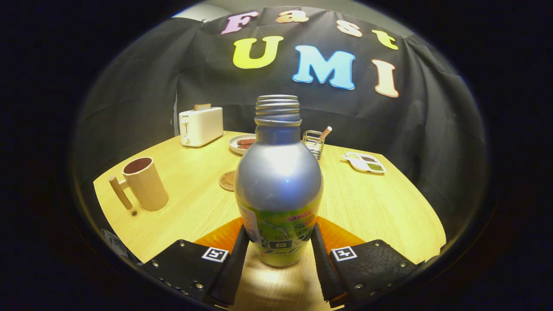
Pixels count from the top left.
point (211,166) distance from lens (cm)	39
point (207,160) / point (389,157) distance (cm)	88
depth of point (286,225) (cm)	8
